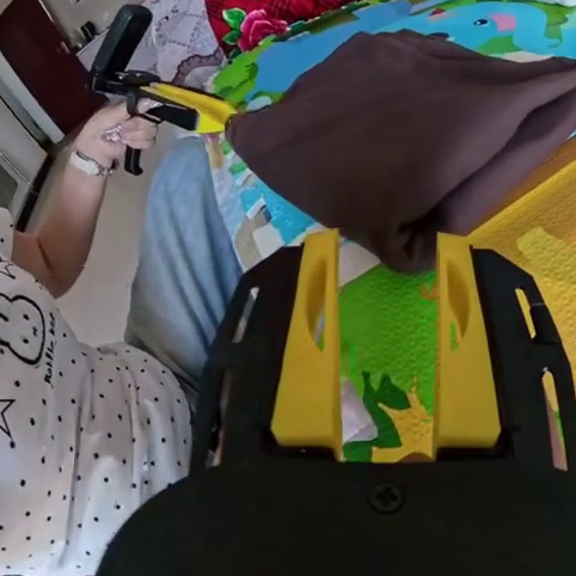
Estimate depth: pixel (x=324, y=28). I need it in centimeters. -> 69.7
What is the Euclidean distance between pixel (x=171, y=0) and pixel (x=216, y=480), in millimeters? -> 1261
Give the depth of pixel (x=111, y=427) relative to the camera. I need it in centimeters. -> 43.4
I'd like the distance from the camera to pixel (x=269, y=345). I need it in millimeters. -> 84
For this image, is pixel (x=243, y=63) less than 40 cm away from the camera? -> no
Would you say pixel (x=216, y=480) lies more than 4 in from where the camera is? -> no
